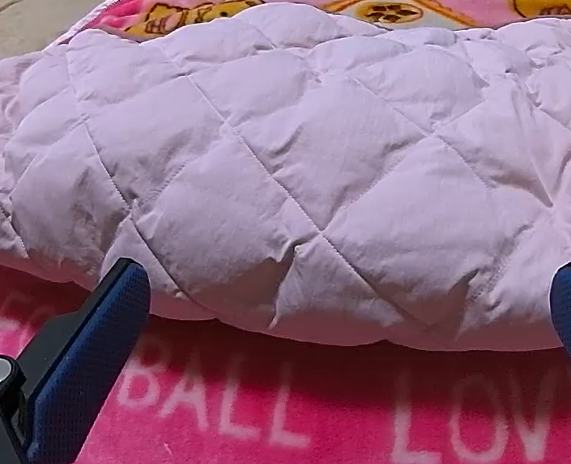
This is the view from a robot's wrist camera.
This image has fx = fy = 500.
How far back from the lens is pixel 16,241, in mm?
263 mm or so.
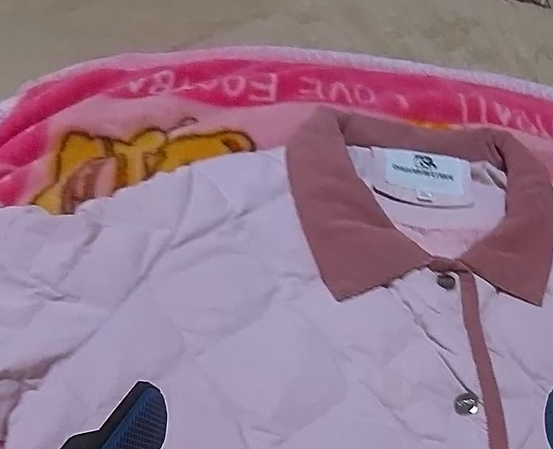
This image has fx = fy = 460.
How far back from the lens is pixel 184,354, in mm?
265 mm or so.
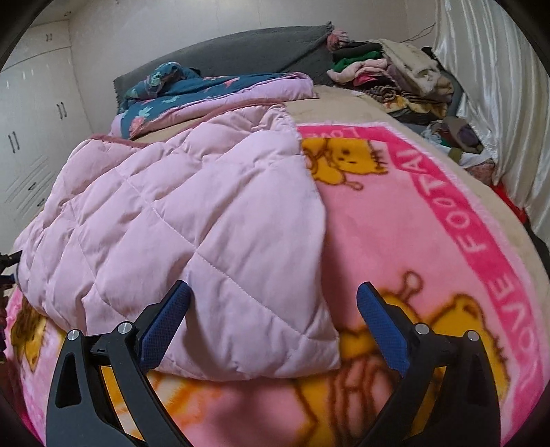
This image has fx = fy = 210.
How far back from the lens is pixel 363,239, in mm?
209 mm or so.
